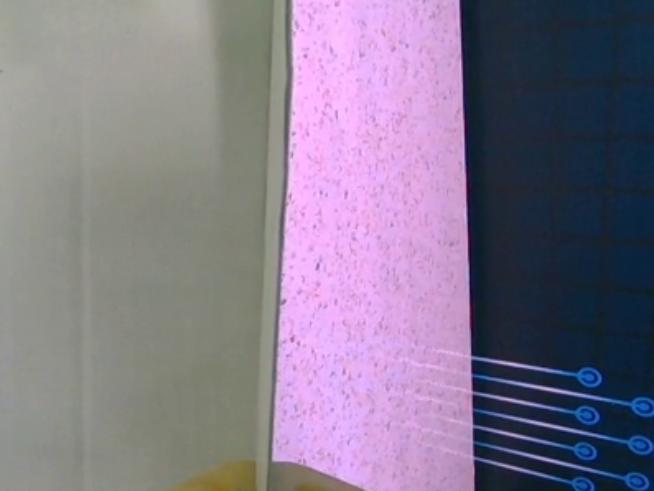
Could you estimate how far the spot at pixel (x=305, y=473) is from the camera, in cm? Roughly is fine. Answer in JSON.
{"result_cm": 9}
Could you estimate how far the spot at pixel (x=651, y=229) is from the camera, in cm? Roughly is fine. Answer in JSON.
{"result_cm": 47}
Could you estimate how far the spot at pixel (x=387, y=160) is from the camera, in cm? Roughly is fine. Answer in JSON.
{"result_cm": 36}
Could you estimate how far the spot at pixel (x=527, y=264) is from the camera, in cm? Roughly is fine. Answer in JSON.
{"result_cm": 52}
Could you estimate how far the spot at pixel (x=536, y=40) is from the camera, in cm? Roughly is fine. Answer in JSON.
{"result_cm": 46}
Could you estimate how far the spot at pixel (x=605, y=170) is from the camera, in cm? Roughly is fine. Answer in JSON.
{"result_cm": 47}
